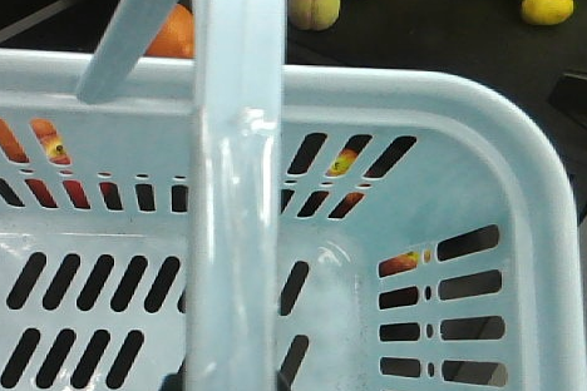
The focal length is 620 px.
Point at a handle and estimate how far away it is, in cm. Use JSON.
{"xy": [230, 377], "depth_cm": 8.5}
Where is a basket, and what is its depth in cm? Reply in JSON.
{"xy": [9, 285], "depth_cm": 33.1}
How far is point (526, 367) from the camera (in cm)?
21.0
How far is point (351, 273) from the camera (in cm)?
34.0
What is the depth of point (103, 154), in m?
0.251
